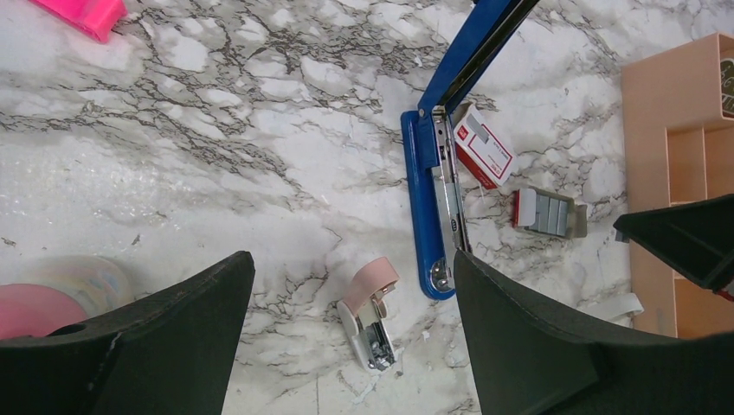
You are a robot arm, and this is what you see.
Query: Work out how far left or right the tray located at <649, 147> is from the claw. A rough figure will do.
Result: 0.32 m to the right
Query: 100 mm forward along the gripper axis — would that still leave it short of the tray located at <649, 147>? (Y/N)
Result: Y
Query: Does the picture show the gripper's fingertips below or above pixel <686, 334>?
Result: above
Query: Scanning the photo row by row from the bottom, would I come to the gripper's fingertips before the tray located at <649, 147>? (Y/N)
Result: Y
